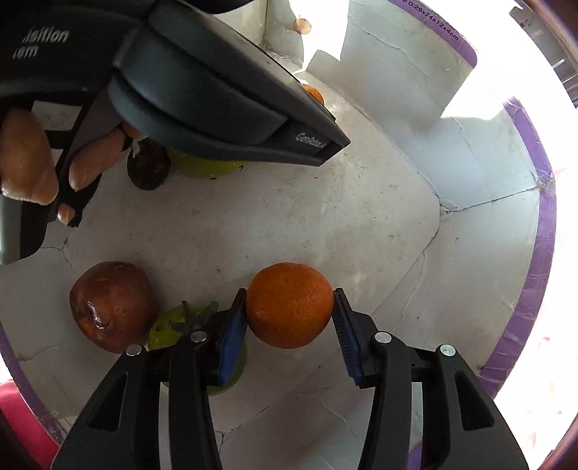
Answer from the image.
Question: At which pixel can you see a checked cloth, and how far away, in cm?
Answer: no checked cloth visible

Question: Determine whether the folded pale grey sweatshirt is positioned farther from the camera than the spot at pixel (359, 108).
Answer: not visible

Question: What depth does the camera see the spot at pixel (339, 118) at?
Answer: 15.7 cm

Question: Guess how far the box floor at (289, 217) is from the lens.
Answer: 15.0 cm

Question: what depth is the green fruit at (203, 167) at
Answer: 11.3 cm

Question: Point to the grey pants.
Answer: not found

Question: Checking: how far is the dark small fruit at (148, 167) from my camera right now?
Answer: 12.1 cm

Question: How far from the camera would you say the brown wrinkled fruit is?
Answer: 8.9 cm

